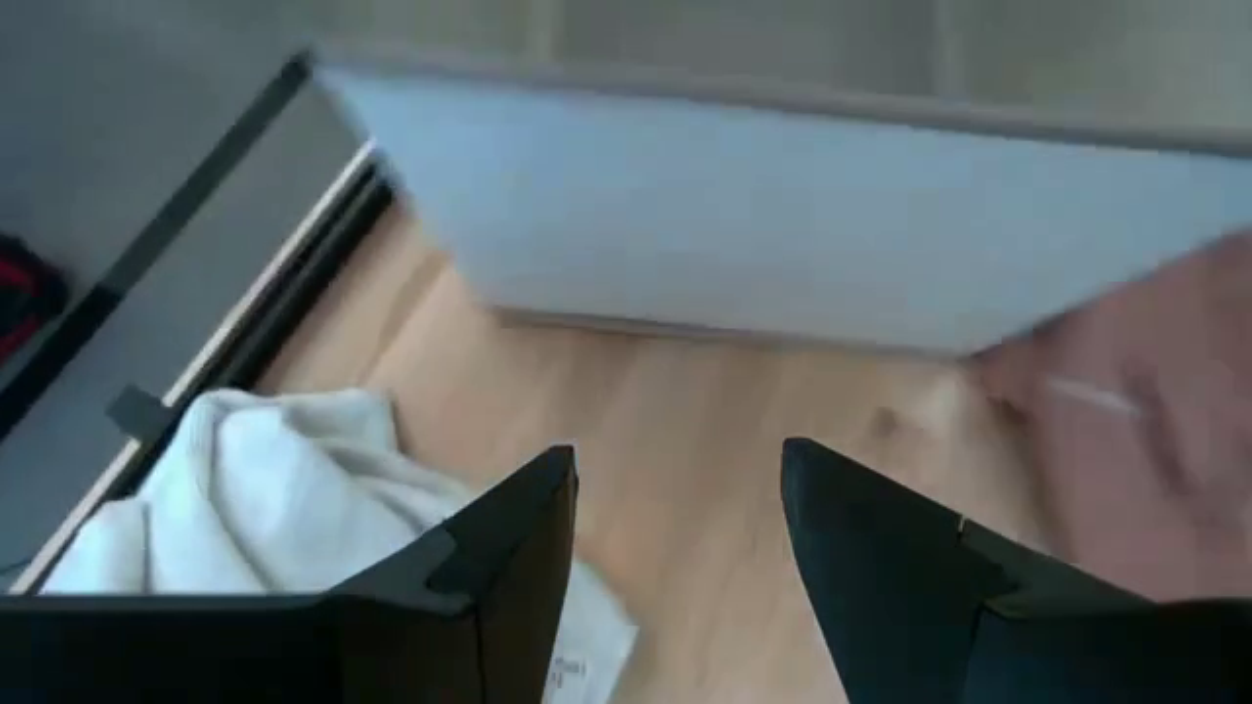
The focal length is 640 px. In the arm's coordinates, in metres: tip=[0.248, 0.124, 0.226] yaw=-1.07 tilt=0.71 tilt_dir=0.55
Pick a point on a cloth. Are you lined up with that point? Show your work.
Cloth: at (284, 497)
Spot straight below the gripper: (672, 555)
Gap right in the image ≈ -0.183 m
Gap up in the image ≈ 0.024 m
Image right, in the arm's axes = (cos(yaw), sin(yaw)) = (cos(-1.07), sin(-1.07)) = (0.480, -0.877)
Image up, in the arm's axes = (-sin(yaw), cos(yaw)) = (0.877, 0.480)
Move = gap right · image right + gap up · image up = -0.183 · (0.480, -0.877) + 0.024 · (0.877, 0.480) = (-0.067, 0.172) m
New position = tip + move = (0.248, 0.124) + (-0.067, 0.172) = (0.181, 0.296) m
Length of the move = √((-0.067)² + 0.172²) = 0.185 m
Lined up (within 0.02 m)? 0.185 ≥ 0.02, so no
